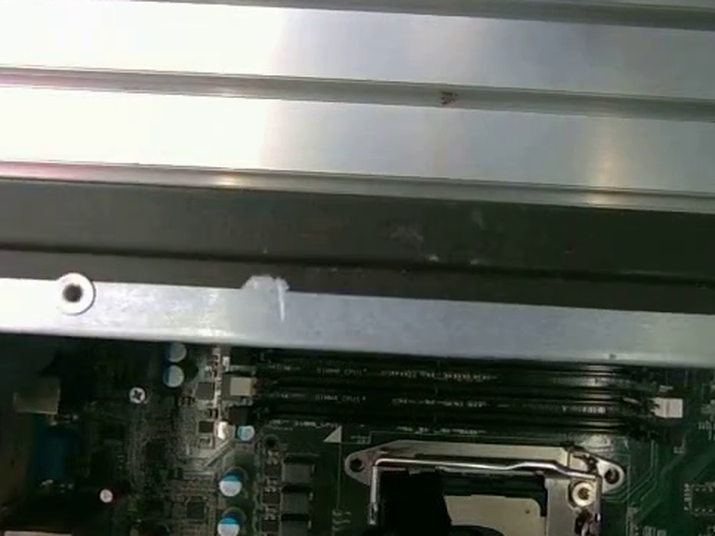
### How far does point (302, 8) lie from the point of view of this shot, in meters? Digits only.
0.249

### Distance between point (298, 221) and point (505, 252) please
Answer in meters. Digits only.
0.024

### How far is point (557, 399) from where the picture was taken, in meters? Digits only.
0.213

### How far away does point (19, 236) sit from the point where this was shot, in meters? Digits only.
0.070

